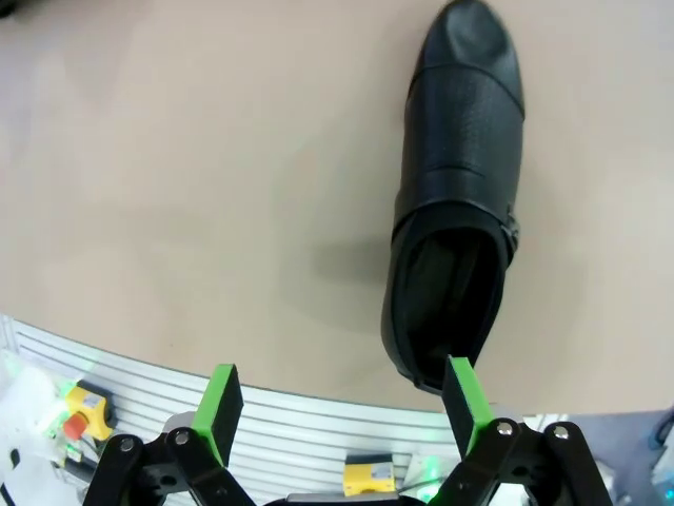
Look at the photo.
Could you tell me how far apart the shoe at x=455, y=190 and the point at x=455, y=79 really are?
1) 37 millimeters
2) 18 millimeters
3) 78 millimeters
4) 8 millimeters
3
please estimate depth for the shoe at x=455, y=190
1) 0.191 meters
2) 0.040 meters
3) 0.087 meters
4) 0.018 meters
1
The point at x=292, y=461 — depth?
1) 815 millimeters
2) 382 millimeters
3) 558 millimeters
3
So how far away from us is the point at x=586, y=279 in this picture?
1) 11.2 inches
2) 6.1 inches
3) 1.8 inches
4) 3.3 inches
1
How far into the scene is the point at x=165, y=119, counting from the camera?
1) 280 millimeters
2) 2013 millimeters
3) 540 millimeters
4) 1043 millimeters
1
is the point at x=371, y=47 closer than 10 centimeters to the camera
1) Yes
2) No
2
